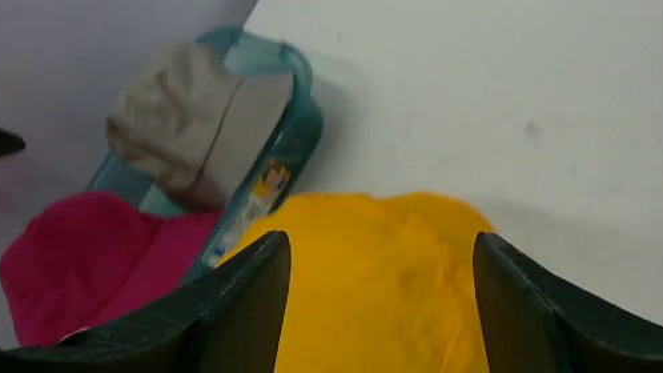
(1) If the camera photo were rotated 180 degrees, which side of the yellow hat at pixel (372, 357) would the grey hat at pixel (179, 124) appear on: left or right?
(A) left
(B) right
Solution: (B)
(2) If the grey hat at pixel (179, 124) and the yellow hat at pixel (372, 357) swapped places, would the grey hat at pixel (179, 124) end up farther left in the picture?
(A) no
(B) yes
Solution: (A)
